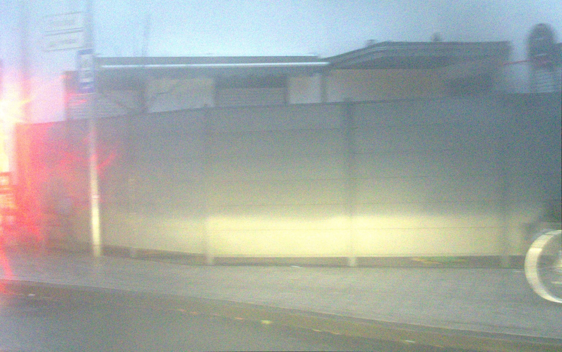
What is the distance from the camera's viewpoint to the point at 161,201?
13473 mm

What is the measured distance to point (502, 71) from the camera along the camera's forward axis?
16693mm

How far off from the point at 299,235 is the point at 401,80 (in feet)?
23.6

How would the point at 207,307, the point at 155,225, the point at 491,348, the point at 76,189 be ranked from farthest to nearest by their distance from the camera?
the point at 76,189 > the point at 155,225 > the point at 207,307 > the point at 491,348

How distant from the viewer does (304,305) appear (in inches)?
380

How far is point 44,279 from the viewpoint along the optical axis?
11952 mm

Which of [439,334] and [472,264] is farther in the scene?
[472,264]

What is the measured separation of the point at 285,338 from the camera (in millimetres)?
8765

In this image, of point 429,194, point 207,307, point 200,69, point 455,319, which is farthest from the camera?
point 200,69

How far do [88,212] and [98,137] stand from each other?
1.53 m

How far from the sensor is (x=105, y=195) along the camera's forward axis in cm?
1408

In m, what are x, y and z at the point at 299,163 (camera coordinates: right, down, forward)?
(0.24, -0.11, 12.17)

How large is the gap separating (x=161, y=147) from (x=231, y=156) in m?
1.51

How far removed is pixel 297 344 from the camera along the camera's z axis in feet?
28.1

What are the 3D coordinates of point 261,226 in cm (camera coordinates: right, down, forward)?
(-22, 65, 1234)

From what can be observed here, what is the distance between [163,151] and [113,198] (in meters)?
1.50

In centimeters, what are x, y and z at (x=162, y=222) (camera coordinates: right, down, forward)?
(-157, 66, 1346)

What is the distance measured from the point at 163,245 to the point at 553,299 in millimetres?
6020

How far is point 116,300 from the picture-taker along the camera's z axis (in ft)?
35.5

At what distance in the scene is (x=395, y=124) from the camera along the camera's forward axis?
39.0ft

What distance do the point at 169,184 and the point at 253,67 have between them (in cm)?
432

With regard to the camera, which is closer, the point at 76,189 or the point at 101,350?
the point at 101,350

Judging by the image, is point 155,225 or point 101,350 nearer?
point 101,350
